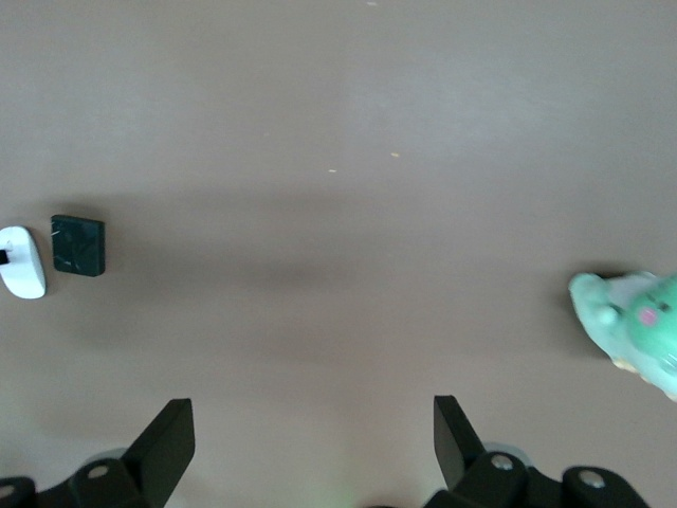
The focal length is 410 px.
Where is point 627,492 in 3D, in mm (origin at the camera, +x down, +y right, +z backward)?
(53, 64, -91)

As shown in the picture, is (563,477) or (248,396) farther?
(248,396)

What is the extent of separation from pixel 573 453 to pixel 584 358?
158 mm

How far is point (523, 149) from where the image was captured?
1.665ft

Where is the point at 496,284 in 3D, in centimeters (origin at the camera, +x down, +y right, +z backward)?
(3.9, 21.1, -55.4)

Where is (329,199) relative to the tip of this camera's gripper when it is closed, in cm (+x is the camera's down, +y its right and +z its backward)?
(-13.5, -0.5, -38.7)

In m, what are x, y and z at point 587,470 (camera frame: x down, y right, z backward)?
(0.051, 0.059, -0.097)

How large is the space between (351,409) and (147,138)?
1.614 ft

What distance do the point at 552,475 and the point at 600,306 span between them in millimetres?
316

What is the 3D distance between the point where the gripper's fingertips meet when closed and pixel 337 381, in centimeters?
47.5

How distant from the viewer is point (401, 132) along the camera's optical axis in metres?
0.518

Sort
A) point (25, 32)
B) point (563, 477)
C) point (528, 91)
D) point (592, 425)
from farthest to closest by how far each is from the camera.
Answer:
point (592, 425) → point (25, 32) → point (528, 91) → point (563, 477)

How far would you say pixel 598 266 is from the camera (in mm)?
532

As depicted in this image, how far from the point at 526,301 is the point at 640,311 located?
153mm

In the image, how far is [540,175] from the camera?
513 millimetres

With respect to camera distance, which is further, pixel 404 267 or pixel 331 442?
pixel 331 442

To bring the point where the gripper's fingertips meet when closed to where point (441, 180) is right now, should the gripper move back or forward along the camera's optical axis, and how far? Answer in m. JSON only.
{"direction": "forward", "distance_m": 0.364}

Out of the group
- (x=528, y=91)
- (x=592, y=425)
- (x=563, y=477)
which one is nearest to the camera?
(x=563, y=477)

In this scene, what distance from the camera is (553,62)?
0.479 meters

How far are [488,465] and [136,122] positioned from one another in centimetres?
59.6

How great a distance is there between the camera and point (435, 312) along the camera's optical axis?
0.575m

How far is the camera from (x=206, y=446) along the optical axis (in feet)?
2.235

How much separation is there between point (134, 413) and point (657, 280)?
0.763 metres

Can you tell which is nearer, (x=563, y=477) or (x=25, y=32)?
(x=563, y=477)

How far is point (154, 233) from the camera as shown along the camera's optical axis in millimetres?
591

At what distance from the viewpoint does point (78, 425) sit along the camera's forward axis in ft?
2.302

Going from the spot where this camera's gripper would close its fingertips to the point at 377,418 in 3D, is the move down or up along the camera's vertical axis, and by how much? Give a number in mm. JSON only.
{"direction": "down", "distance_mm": 191}
